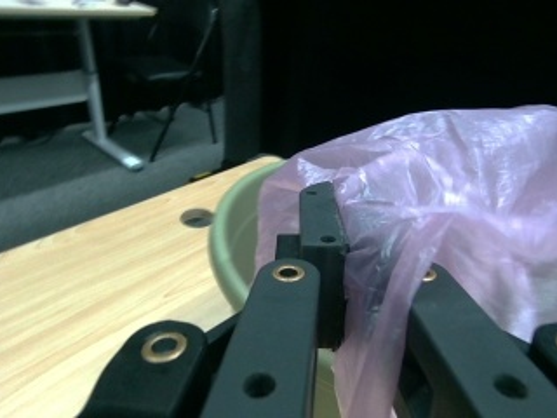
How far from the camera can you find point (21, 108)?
1.800 meters

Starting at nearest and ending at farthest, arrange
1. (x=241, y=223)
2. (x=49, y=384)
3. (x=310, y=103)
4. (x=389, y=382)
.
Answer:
(x=389, y=382)
(x=241, y=223)
(x=49, y=384)
(x=310, y=103)

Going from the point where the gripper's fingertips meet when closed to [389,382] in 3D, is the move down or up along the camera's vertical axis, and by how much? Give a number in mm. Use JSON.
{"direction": "down", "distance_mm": 27}

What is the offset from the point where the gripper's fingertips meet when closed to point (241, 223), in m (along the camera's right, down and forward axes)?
(-0.041, 0.003, 0.147)

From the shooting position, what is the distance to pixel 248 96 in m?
1.605

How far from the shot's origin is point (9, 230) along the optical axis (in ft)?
4.822

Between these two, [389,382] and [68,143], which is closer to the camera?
[389,382]

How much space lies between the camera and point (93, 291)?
1.405ft

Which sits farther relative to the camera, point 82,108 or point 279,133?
point 82,108

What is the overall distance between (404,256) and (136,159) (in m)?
2.042

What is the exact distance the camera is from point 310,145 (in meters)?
1.560

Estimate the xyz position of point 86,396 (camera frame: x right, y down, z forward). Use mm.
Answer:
(-164, 160, 331)

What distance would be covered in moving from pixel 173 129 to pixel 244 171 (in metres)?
1.875

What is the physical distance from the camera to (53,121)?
2141 mm

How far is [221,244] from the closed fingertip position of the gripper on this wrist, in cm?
10.9

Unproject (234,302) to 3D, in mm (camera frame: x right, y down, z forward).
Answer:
(-21, 44, 182)

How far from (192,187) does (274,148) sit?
1.187 metres

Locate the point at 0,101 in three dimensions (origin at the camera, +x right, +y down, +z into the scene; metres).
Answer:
(-1.222, -0.473, 1.732)

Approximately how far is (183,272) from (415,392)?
427 millimetres

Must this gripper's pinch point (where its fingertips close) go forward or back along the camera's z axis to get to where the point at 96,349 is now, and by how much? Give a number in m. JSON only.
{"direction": "forward", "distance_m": 0.256}

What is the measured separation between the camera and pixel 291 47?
146.5cm

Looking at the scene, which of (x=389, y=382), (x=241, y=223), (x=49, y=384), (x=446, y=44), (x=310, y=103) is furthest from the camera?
(x=310, y=103)

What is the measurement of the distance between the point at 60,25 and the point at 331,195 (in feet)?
7.204

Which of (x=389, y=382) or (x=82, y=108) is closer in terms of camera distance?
(x=389, y=382)

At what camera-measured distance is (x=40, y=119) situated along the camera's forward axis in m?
2.088

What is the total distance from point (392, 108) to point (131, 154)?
145.1 centimetres

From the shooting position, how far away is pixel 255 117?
1.670 m
